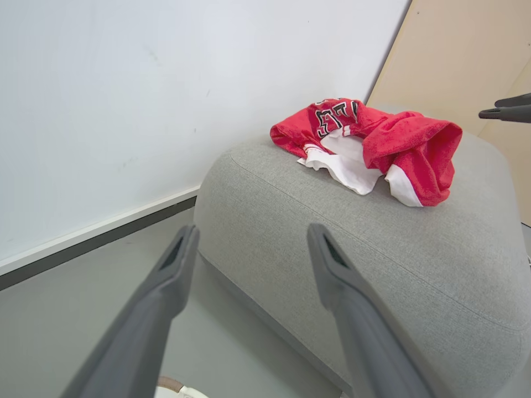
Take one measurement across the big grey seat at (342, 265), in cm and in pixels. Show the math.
Physical size ≈ 52.3 cm
Endpoints: (211, 266), (527, 265)
Size in the image = √((527 - 211)² + (266 - 265)²) = 316 px
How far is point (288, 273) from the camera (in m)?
0.430
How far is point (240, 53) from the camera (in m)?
0.676
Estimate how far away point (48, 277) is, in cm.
56.8
